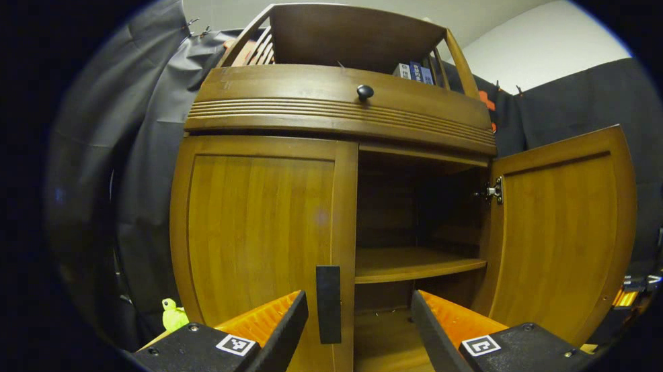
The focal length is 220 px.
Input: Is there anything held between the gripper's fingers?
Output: No, nothing is held.
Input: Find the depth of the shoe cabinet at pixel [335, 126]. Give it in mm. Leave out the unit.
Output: 275
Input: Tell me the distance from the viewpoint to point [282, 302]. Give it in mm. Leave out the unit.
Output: 122
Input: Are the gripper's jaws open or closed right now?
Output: They are open.
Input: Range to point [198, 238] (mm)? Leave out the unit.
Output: 235
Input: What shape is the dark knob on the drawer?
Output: The knob is rounded, like a small ball or button.
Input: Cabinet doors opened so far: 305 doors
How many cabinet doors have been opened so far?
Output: 305 doors
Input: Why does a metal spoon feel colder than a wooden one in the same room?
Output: Metal conducts heat away from your hand faster than wood does.
